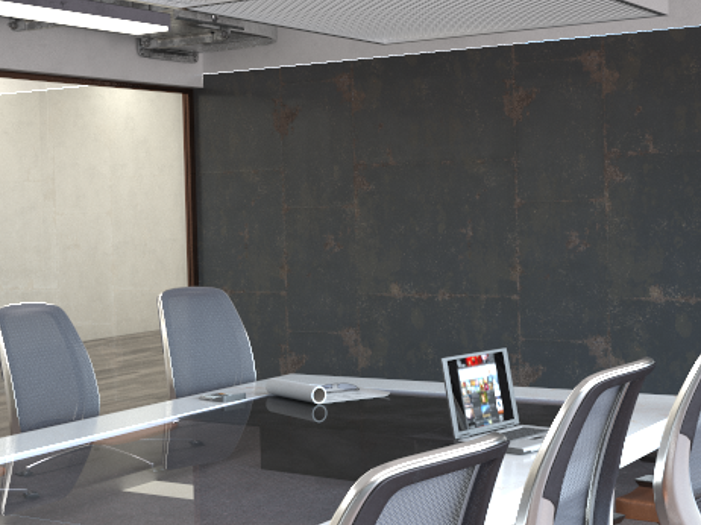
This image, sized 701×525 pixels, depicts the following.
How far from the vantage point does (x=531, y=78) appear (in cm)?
882

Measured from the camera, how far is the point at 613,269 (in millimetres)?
8626

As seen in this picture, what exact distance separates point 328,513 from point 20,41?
18.8 feet

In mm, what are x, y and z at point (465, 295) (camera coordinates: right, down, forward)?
(761, 217, 9138)

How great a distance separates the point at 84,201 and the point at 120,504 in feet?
19.0

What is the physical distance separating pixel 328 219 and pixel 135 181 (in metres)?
1.41

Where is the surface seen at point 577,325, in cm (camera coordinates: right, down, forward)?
(144, 40, 876)

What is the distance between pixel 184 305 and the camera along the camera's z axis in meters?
6.08

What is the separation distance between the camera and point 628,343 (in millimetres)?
8603

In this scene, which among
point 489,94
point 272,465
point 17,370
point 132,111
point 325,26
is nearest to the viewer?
point 272,465

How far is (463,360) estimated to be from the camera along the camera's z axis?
4.43m

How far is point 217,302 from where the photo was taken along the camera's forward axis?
6217 millimetres

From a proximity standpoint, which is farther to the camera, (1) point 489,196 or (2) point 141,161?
(2) point 141,161

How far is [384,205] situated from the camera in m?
9.40

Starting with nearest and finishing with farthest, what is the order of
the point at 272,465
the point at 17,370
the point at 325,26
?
the point at 272,465
the point at 17,370
the point at 325,26

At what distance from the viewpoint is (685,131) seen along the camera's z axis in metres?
8.36

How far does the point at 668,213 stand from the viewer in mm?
8440

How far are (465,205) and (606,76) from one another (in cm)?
125

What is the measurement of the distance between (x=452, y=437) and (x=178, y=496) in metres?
1.19

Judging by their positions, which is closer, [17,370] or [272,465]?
[272,465]

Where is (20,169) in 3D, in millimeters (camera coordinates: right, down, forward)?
(-2136, -604, 8561)

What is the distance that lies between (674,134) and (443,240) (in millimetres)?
1679
